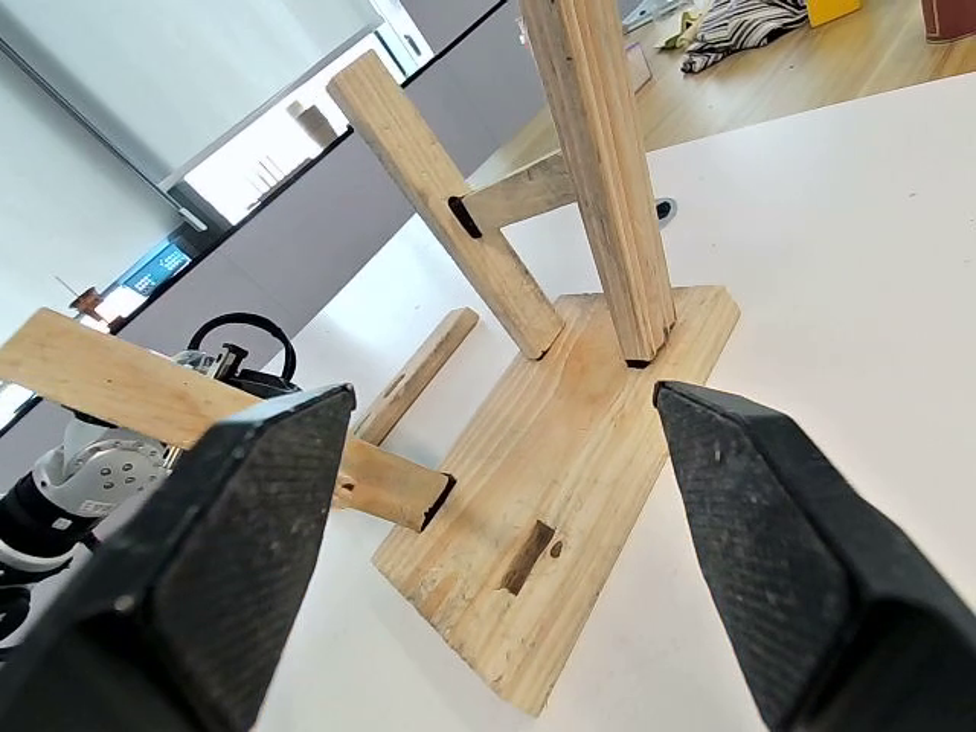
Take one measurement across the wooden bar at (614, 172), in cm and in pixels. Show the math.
Real size ~ 3.0 cm
Opposite edges: (575, 184), (645, 164)
Apparent size = sqrt((645 - 575)**2 + (184 - 164)**2) = 73 px
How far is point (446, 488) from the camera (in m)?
0.28
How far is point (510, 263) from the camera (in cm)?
28.1
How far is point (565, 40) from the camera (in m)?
0.15
